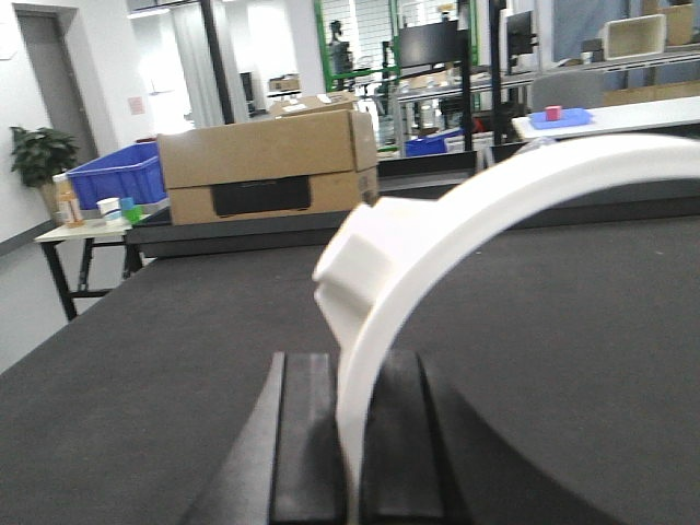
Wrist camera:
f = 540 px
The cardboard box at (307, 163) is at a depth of 1.165 m.
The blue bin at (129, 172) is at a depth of 1.860 m.
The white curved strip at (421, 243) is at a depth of 0.084 m.
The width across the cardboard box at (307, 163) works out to 0.207 m.
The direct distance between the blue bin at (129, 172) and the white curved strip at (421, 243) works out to 1.951 m.
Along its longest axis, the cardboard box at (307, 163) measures 0.487 m.
